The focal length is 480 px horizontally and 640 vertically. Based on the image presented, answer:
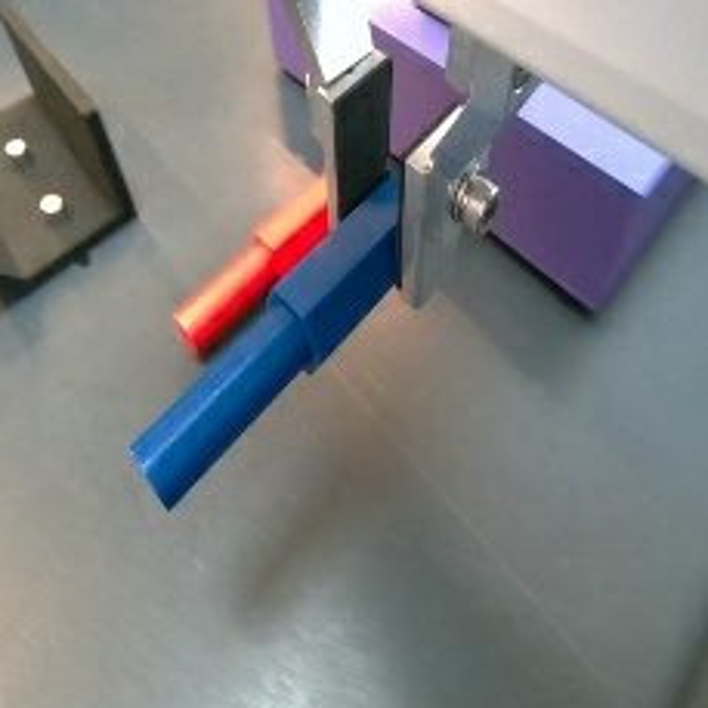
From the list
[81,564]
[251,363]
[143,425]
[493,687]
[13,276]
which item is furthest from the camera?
[13,276]

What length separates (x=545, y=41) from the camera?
6.6 cm

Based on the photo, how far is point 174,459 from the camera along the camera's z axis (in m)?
0.116

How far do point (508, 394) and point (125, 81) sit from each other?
0.286 m

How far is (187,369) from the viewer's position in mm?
208

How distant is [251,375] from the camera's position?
0.127 metres

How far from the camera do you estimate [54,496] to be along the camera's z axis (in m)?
0.184

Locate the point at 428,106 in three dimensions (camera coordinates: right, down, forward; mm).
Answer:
(35, -88, 227)

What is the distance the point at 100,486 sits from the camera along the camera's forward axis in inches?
7.29

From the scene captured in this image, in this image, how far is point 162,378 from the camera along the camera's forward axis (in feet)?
0.678

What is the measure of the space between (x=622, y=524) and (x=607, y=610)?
25 millimetres

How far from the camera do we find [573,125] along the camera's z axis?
0.615ft

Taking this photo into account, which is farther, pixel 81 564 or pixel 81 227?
pixel 81 227

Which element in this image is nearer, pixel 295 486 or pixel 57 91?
pixel 295 486

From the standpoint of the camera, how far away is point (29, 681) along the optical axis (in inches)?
6.11

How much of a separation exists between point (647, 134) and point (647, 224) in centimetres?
16.1

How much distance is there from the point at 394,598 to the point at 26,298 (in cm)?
20.1

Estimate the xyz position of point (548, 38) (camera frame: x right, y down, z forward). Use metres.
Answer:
(0.027, -0.033, 0.066)

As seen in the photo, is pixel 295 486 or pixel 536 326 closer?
pixel 295 486

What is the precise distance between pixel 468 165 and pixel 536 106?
9.3 centimetres

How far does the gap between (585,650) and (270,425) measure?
0.126m

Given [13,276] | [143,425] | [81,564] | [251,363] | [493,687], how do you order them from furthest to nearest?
[13,276], [143,425], [81,564], [493,687], [251,363]

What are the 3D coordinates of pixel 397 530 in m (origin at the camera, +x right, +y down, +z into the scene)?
(0.016, 0.047, 0.173)
